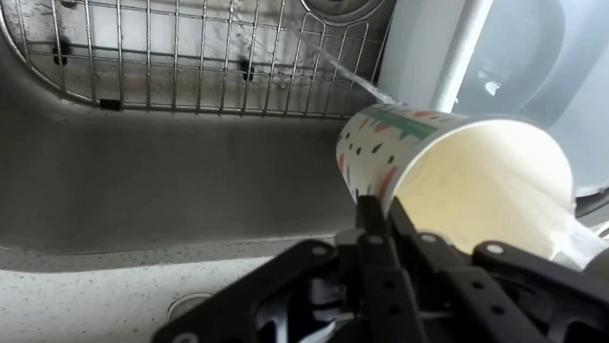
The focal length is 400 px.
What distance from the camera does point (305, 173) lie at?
451 millimetres

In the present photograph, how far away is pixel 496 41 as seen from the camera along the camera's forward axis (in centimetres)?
48.4

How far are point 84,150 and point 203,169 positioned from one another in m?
0.113

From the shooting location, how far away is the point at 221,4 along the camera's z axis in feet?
1.408

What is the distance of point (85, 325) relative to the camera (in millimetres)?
312

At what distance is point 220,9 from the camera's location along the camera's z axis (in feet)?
1.416

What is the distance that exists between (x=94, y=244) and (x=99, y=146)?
5.37 inches

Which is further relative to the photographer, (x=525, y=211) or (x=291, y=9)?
(x=291, y=9)

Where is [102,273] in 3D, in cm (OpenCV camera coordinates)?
(-14.6, 7.4, 28.8)

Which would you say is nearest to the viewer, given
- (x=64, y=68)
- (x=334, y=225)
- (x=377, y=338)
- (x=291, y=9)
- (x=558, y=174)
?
(x=377, y=338)

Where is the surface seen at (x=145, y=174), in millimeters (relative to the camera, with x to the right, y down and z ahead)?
(-153, 3, 385)

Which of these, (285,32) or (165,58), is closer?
(165,58)

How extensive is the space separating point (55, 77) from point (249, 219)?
24.8 cm

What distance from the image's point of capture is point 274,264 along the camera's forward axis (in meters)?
0.112

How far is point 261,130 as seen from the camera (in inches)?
19.77

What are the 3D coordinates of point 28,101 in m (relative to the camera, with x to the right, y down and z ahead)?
(-0.268, -0.068, 0.390)

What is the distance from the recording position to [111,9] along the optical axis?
1.303ft

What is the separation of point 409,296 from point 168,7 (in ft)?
1.349

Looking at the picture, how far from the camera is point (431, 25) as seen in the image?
376 mm

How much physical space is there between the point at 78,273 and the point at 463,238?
10.04 inches

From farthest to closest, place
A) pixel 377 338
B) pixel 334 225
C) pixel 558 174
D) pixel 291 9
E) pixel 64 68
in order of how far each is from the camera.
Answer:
pixel 291 9 > pixel 64 68 > pixel 334 225 > pixel 558 174 > pixel 377 338

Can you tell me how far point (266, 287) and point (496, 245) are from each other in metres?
0.071

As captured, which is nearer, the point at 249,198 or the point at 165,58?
the point at 249,198
